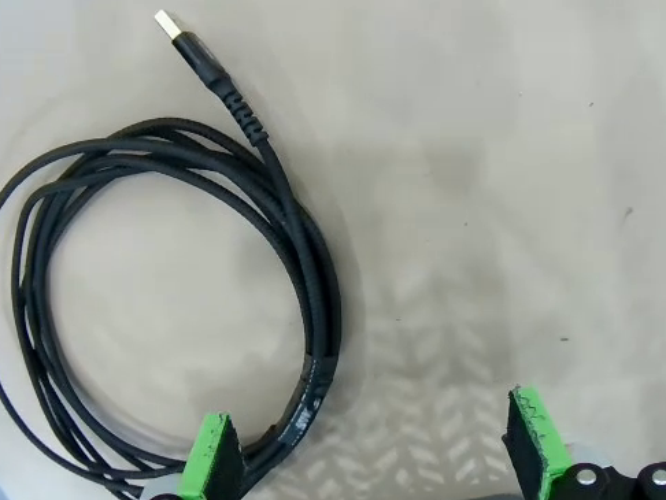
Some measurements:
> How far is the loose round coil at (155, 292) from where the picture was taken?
7.7 inches
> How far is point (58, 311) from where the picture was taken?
8.0 inches
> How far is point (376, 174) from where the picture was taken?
6.7 inches
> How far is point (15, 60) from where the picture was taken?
6.7 inches
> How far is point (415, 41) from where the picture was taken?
6.1 inches
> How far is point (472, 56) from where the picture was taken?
6.1 inches
